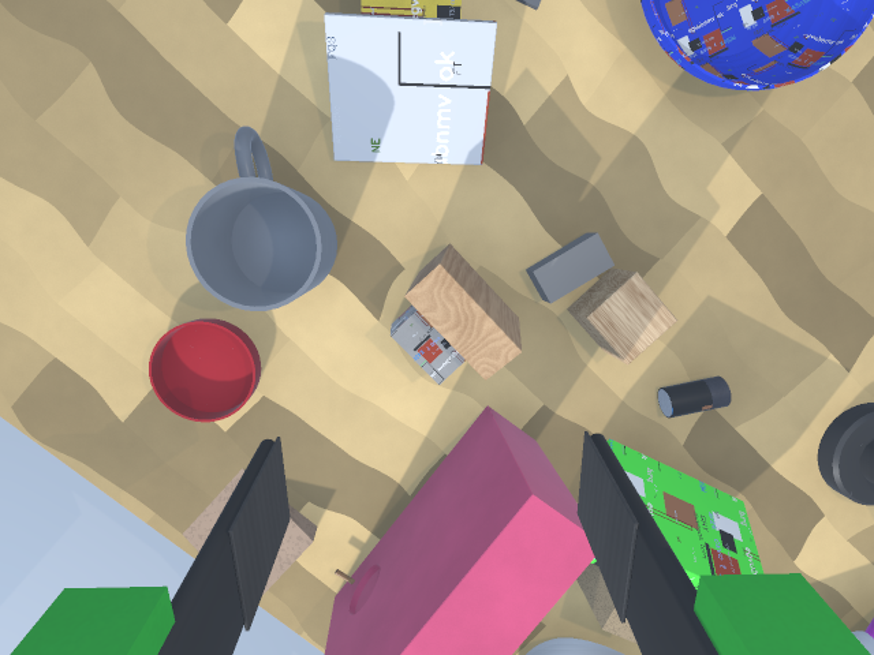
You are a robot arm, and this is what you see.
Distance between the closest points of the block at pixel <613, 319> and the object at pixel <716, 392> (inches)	2.1 inches
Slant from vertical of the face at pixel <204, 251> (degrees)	0°
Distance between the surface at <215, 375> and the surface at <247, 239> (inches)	4.4 inches
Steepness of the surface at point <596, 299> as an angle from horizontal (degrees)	89°
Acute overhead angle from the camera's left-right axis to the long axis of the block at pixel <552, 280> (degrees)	31°
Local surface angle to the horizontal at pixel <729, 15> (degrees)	0°
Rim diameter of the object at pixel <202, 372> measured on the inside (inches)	3.0 inches
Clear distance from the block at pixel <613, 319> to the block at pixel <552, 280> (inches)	0.3 inches
